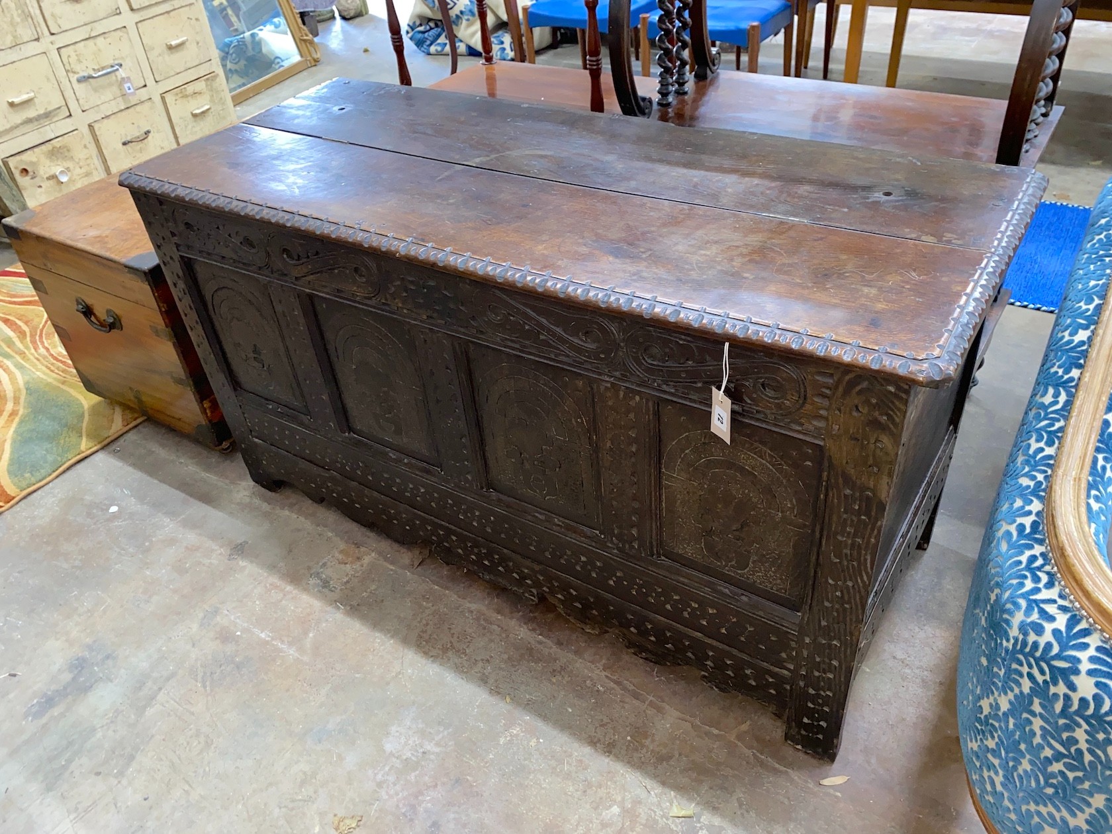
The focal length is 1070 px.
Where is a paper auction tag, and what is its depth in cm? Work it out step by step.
Pixel: (721, 400)
Endpoints: (719, 436), (725, 343)
Size in the image = √((725 − 719)² + (436 − 343)²) = 93 px
Real size ≈ 11.8 cm
Depth = focal length × real size / size in the image = 1070 × 11.8 / 93 = 135.8 cm
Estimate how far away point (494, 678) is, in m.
1.76
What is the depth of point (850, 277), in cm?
133.2
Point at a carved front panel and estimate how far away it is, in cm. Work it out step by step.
Pixel: (739, 500)
Endpoints: (663, 402), (803, 590)
Size in the image = √((803 − 663)² + (590 − 402)²) = 234 px
Real size ≈ 31.7 cm
Depth = focal length × real size / size in the image = 1070 × 31.7 / 234 = 145.0 cm
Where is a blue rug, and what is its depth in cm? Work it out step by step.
Pixel: (1046, 256)
Endpoints: (1024, 306), (1069, 204)
Size in the image = √((1069 − 1024)² + (306 − 204)²) = 111 px
Real size ≈ 28.0 cm
Depth = focal length × real size / size in the image = 1070 × 28.0 / 111 = 269.9 cm
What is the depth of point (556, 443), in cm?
159.3
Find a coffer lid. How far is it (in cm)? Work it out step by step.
Pixel: (635, 214)
Endpoints: (128, 173), (1002, 274)
Size in the image = √((1002 − 128)² + (274 − 173)²) = 880 px
Real size ≈ 124.5 cm
Depth = focal length × real size / size in the image = 1070 × 124.5 / 880 = 151.4 cm
